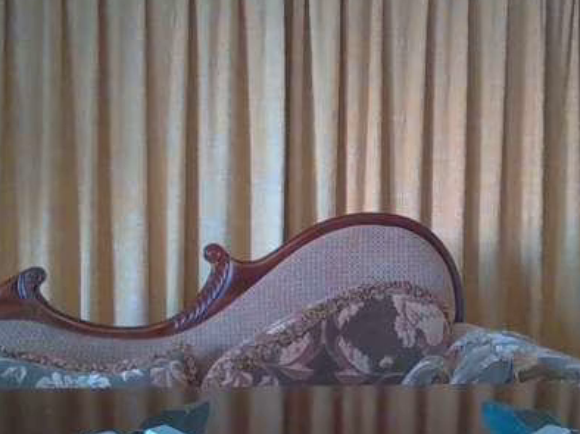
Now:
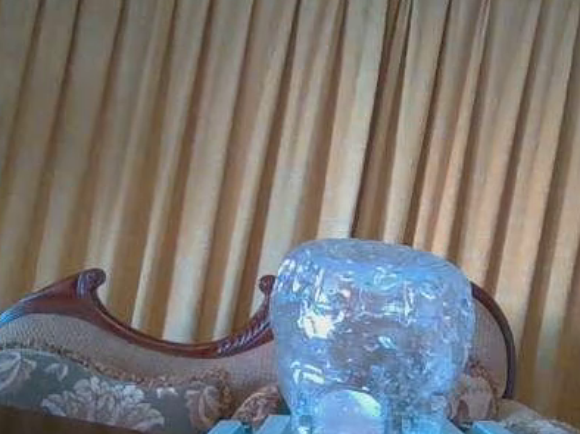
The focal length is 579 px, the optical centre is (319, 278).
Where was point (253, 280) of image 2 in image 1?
[196, 253]
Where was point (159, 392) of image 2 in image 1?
[124, 375]
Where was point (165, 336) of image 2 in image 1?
[118, 322]
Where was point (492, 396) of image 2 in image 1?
[445, 320]
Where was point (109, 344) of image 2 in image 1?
[63, 340]
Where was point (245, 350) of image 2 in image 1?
[201, 321]
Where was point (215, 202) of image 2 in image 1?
[143, 183]
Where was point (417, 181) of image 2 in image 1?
[340, 131]
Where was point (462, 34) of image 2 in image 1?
out of view
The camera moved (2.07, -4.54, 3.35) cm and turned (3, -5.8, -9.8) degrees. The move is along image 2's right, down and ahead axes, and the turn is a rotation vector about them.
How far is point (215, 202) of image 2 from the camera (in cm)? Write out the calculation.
Same point in image 1: (143, 183)
Lens distortion: small
With the camera's turn undone = (143, 183) rotated by (-3, 5.8, 9.8) degrees = (222, 193)
Shift in y = 193 - 202 = -9 px, too small to triangulate
Estimated depth ≈ 233.6 cm
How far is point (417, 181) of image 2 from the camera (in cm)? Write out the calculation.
Same point in image 1: (340, 131)
Lens distortion: small
With the camera's turn undone = (340, 131) rotated by (-3, 5.8, 9.8) degrees = (420, 172)
Shift in y = 172 - 181 = -9 px, too small to triangulate
Estimated depth ≈ 239.4 cm
